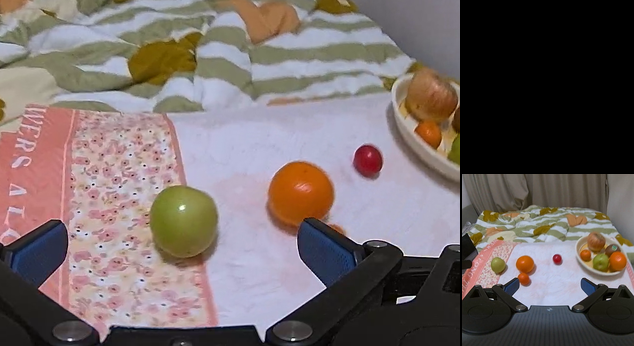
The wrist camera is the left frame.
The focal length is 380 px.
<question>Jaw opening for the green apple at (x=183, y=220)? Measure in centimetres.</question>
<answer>Roughly 5.3 cm</answer>
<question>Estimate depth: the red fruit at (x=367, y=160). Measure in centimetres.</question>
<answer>Roughly 35.2 cm</answer>
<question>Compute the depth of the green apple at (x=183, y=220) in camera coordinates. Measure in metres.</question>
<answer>Roughly 0.269 m</answer>
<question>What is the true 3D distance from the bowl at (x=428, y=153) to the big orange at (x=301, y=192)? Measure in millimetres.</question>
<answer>Roughly 183 mm</answer>
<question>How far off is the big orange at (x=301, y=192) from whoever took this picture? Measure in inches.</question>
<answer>Roughly 11.6 in</answer>
